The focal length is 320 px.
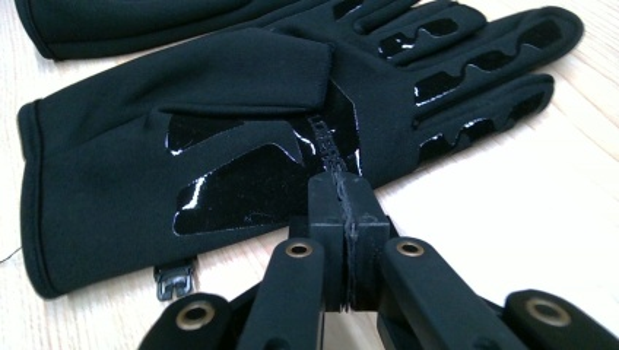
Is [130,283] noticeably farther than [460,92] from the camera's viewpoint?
No

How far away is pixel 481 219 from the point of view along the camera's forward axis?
111mm

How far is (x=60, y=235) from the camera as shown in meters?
0.10

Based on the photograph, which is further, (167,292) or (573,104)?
(573,104)

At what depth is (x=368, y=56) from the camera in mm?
139

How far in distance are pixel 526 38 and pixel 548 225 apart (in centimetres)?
7.9

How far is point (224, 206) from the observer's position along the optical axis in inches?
4.24

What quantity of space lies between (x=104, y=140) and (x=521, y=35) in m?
0.17

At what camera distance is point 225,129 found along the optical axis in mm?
121

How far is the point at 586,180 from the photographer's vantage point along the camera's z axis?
4.42 inches

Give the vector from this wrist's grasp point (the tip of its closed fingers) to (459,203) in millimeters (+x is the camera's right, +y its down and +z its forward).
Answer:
(46, 4, 2)

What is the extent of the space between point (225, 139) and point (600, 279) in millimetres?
132

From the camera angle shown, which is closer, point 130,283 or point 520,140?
point 130,283

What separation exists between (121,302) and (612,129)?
0.19 m

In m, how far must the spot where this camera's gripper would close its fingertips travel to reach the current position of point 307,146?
0.02

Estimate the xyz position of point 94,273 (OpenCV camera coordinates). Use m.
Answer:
(-0.068, 0.032, 0.100)

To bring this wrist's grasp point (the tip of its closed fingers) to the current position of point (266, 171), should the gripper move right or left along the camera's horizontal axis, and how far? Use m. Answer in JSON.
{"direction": "left", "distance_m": 0.024}

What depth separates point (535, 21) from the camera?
139 mm

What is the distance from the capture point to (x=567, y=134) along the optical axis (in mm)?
121

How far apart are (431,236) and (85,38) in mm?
195

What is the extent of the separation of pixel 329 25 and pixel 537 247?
0.421 ft

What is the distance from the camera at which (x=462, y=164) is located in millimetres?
117

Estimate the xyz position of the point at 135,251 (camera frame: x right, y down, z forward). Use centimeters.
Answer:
(-5.6, 2.5, 10.2)

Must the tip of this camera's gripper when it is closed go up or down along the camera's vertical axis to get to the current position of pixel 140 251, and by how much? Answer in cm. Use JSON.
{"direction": "down", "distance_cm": 1.8}

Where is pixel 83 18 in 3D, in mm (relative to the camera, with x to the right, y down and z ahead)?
(-117, -81, 163)
